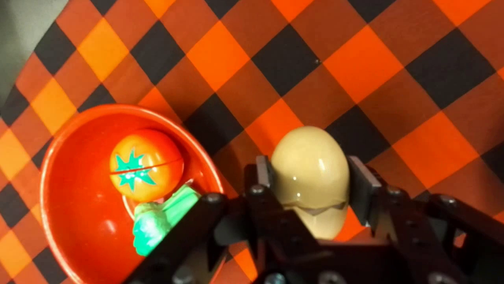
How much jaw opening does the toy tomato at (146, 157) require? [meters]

I'd put it at 0.057 meters.

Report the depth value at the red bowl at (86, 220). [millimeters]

That's 261 millimeters.

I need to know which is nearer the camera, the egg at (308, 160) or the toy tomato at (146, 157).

The egg sits closer.

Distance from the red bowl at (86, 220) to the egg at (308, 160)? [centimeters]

22.1 centimeters or so.

